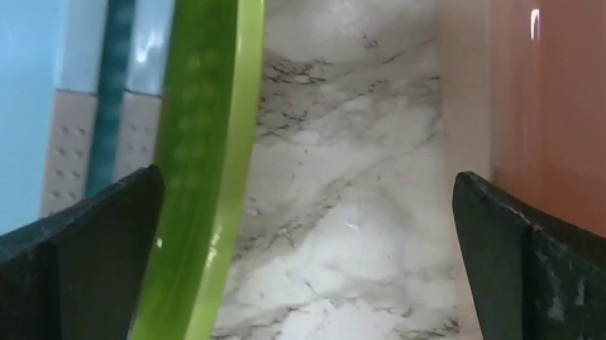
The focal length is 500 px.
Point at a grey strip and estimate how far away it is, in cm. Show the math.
Location: (66, 153)
Endpoints: (48, 153), (88, 159)
Size in the image = √((88 − 48)² + (159 − 153)²) = 40 px
Actual size ≈ 1.1 cm
Depth = focal length × actual size ÷ size in the image = 500 × 1.1 ÷ 40 = 13.8 cm
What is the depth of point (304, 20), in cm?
23.2
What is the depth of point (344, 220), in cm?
25.5
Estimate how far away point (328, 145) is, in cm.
24.6
